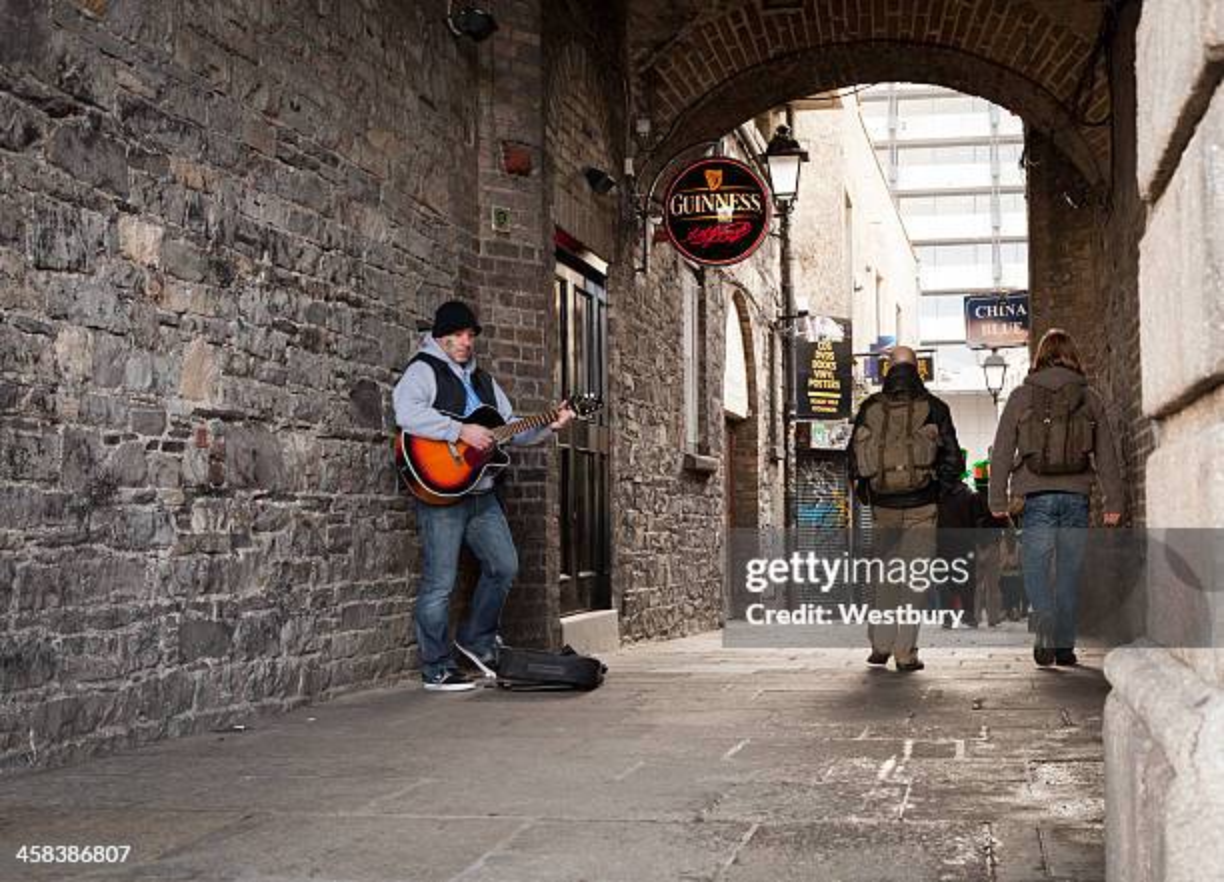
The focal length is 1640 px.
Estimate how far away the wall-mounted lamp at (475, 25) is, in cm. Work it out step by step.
Endpoints: (446, 22), (497, 22)
Real span ≈ 27.6 cm
Span in pixels = 497 − 446 = 51 px
Depth = focal length × real span ÷ span in pixels = 1640 × 27.6 ÷ 51 = 887.5 cm
